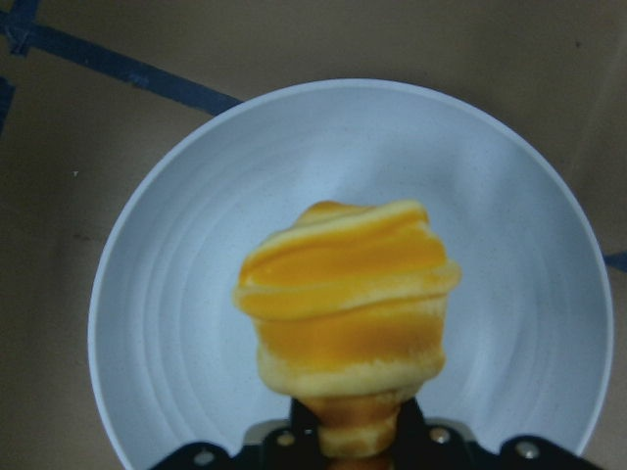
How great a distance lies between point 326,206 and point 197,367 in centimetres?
10.2

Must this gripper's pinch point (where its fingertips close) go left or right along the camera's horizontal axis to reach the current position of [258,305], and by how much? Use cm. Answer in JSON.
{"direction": "left", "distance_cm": 2.7}

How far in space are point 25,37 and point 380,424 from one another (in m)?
0.199

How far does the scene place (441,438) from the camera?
4.43 inches

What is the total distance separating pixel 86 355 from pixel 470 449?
6.43 inches

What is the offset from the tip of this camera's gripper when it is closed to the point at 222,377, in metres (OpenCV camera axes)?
(-0.052, 0.004, 0.035)

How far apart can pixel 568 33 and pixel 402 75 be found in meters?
0.072

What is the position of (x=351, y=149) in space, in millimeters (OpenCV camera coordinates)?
(14, -35, 185)

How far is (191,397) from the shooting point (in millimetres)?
193

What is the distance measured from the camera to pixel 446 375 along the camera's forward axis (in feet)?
0.651

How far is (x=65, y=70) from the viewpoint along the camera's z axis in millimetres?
186

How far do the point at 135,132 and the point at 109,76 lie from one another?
0.025 meters

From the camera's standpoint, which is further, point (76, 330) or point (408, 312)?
point (76, 330)

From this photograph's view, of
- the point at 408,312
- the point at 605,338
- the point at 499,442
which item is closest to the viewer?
the point at 408,312

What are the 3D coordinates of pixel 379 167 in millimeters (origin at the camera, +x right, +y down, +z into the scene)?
(26, -28, 188)

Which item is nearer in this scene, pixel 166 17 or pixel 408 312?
pixel 408 312

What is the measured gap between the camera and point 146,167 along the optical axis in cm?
19.1

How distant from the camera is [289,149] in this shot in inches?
7.21

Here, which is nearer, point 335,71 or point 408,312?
point 408,312

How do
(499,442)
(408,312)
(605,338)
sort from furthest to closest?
(499,442) > (605,338) > (408,312)

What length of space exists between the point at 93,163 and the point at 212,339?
8.9 centimetres

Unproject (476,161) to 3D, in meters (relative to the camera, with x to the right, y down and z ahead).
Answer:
(0.064, -0.029, 0.180)

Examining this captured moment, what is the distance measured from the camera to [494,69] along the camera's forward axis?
190 mm

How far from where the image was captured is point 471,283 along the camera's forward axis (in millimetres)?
195

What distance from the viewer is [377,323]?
11.7cm

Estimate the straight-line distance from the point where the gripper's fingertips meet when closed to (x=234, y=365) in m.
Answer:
0.058

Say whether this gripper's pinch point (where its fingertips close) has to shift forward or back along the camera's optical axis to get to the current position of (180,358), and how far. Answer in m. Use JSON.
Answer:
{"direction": "forward", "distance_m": 0.032}
